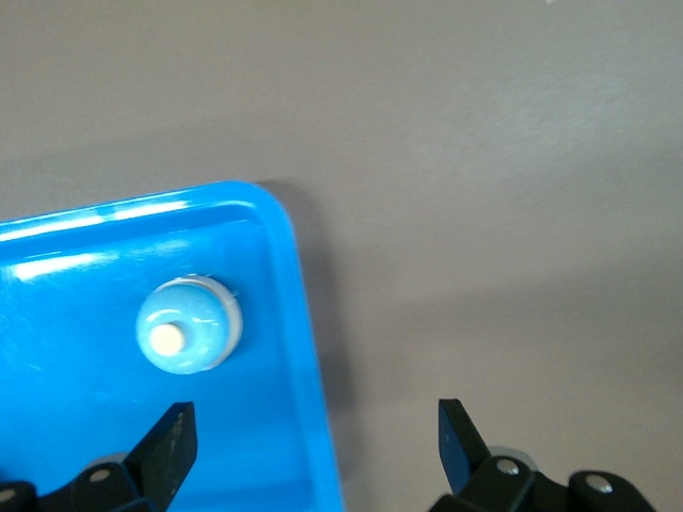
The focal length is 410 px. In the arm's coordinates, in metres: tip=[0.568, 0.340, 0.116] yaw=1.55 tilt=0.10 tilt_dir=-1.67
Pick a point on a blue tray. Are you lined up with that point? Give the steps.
Blue tray: pixel (81, 394)
Going straight down, the gripper lands at: (344, 326)
Gap right in the picture ≈ -0.194 m
Gap up in the picture ≈ -0.052 m
Picture right, in the arm's axes = (cos(yaw), sin(yaw)) = (cos(1.55), sin(1.55)) = (0.021, 1.000)
Picture up, in the arm's axes = (-sin(yaw), cos(yaw)) = (-1.000, 0.021)
Move = gap right × picture right + gap up × picture up = -0.194 × (0.021, 1.000) + (-0.052) × (-1.000, 0.021) = (0.048, -0.195) m
New position = tip + move = (0.568, 0.340) + (0.048, -0.195) = (0.616, 0.145) m
Distance to move = √(0.048² + (-0.195)²) = 0.201 m
Lined up (within 0.02 m)? 0.201 ≥ 0.02, so no
